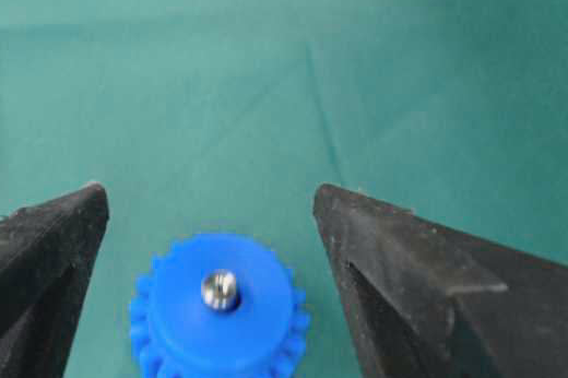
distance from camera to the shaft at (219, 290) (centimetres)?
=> I'd say 23.7 centimetres.
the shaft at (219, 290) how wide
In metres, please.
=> Maybe 0.012 metres.
